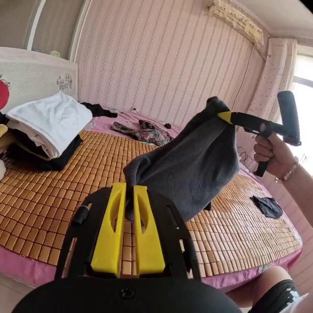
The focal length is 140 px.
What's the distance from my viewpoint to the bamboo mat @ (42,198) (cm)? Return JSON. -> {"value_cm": 33.1}
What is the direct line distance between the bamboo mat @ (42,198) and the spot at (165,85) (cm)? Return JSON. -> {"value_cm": 217.5}
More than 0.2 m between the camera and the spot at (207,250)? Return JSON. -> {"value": true}
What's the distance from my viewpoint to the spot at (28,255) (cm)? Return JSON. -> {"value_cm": 17.4}
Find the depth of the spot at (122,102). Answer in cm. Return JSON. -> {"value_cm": 206.4}
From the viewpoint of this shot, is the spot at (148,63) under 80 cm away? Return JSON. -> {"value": false}
